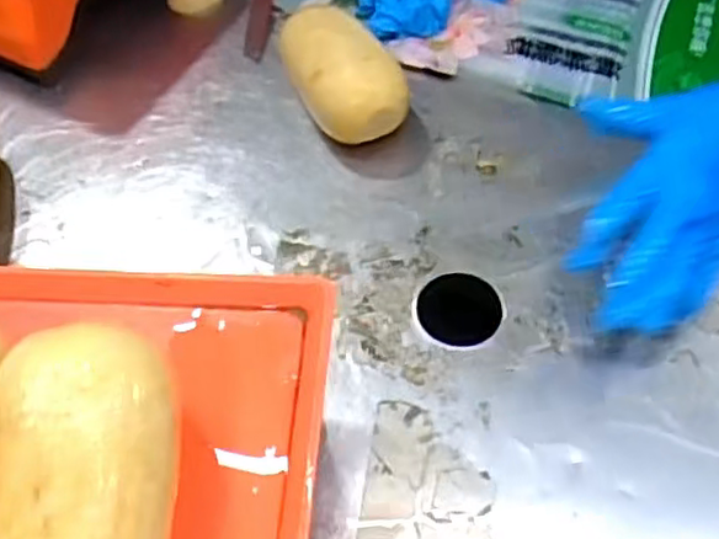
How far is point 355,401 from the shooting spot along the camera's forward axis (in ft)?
1.735

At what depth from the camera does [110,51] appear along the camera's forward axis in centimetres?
75.1

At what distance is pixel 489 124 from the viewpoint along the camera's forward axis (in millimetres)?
660

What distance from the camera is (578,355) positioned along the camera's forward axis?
1.789ft

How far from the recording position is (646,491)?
48.8cm

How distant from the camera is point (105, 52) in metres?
0.751

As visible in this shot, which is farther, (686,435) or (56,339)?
(686,435)

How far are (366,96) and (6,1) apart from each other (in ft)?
1.039

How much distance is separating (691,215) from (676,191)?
1.8 centimetres

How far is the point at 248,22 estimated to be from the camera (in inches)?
29.34

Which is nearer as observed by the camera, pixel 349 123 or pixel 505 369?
pixel 505 369

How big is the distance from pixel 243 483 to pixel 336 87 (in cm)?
33.5

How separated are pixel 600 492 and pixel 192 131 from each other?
0.428m

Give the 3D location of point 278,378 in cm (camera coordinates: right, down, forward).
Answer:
(-4.1, 5.5, 40.8)

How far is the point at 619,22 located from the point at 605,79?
0.069 metres

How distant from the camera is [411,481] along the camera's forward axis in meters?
0.500

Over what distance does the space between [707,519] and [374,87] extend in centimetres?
37.0

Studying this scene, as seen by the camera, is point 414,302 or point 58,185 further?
point 58,185

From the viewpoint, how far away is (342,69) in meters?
0.618

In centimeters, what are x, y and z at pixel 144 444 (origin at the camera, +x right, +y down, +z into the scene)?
(-8.7, 7.1, 32.8)

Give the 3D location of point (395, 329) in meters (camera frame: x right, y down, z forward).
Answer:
(0.025, 0.041, 0.559)

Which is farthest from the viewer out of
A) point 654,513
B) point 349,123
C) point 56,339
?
point 349,123

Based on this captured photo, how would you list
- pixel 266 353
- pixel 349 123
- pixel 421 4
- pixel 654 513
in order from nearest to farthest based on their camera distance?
pixel 266 353 → pixel 654 513 → pixel 349 123 → pixel 421 4
